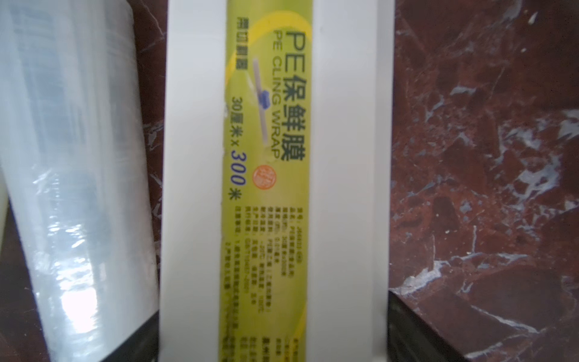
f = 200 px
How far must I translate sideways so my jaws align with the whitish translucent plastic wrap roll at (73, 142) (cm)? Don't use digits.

Left: ten centimetres

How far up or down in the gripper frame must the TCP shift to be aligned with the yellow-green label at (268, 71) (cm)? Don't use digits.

Up: nine centimetres

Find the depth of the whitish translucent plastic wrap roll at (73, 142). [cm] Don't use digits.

Ten centimetres

